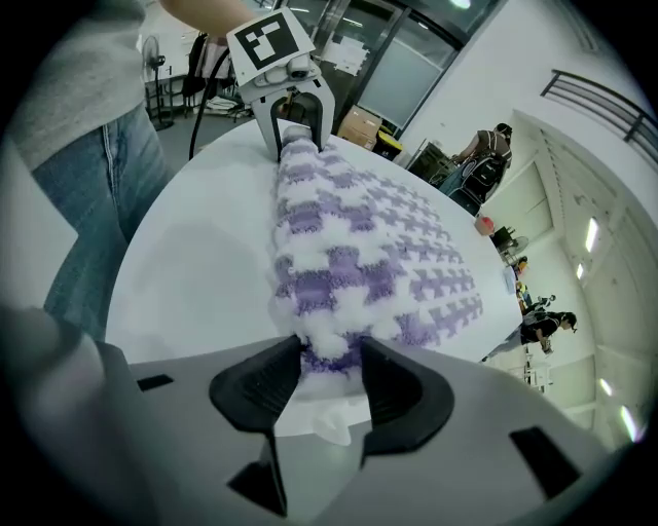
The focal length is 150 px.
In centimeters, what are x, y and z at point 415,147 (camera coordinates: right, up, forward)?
(141.8, 192.9, 210.1)

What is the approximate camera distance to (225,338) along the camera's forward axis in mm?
93

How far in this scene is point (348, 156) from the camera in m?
0.33

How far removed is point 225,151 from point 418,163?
105.38 inches

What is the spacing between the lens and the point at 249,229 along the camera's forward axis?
141mm

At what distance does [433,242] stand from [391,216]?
0.10 metres

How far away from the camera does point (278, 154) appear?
0.662 feet

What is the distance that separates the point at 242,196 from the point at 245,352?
0.532 feet

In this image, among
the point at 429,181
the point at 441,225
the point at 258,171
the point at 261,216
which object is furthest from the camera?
the point at 429,181

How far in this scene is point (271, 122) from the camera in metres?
0.16

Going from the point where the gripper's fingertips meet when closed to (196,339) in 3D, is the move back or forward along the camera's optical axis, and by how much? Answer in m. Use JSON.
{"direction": "back", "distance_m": 0.022}

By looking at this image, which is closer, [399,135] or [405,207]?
[405,207]

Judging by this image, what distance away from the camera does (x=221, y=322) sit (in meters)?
0.10

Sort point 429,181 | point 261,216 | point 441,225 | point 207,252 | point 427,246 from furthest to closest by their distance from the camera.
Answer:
1. point 429,181
2. point 441,225
3. point 427,246
4. point 261,216
5. point 207,252

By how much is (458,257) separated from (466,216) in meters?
0.49

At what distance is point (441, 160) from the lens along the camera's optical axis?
1603 millimetres

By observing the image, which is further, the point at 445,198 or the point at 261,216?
the point at 445,198

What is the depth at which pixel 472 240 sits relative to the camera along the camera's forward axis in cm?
42.2

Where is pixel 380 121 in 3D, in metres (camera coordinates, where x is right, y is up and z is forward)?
(0.755, 2.165, 1.873)

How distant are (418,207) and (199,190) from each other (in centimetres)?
38.9

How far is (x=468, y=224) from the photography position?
508mm

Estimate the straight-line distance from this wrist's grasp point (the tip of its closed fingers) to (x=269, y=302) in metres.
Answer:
0.05

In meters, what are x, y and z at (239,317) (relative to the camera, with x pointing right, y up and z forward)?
(-0.070, -0.043, 0.103)

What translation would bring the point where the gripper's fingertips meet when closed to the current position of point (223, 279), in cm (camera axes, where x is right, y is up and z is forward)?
(-8.2, 3.7, 0.5)

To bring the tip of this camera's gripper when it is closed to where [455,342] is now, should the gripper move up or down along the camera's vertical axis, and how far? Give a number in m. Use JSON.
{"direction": "down", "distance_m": 0.063}
